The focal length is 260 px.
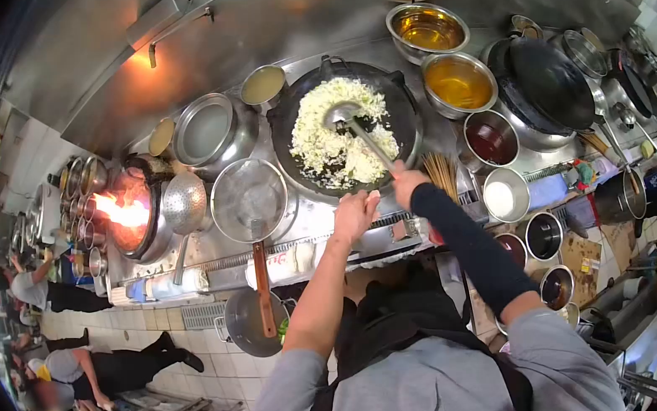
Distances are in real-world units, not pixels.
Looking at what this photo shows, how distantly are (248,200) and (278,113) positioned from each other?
340mm

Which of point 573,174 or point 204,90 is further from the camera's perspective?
point 204,90

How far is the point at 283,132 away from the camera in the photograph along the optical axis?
811mm

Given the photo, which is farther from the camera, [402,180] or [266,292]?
[266,292]

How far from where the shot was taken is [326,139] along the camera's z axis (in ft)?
2.782

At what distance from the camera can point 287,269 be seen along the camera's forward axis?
2.514 ft

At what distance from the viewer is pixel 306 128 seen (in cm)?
83.1

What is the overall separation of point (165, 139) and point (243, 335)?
93.6 centimetres

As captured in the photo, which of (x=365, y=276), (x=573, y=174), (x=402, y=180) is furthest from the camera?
(x=365, y=276)

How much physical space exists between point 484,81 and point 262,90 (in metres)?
0.821

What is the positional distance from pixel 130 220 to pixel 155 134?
1.348 ft

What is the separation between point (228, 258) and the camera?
0.905 meters

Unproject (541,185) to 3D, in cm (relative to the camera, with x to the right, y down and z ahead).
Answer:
(76.7, -7.5, 69.7)

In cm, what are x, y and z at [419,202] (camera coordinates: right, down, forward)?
(17.6, -0.7, 47.6)

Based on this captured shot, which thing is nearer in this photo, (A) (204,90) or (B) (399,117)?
(B) (399,117)

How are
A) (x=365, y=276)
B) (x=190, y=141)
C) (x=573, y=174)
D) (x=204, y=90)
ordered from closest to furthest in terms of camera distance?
(x=573, y=174)
(x=190, y=141)
(x=204, y=90)
(x=365, y=276)

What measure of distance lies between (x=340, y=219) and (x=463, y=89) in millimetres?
614

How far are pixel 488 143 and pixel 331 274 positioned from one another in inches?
26.45

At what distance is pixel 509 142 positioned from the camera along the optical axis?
661 mm

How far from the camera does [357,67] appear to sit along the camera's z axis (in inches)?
31.21

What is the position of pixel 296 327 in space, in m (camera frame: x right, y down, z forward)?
(-0.062, 0.219, 0.426)

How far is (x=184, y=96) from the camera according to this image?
121.4 cm

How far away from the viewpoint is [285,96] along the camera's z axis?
2.674 feet
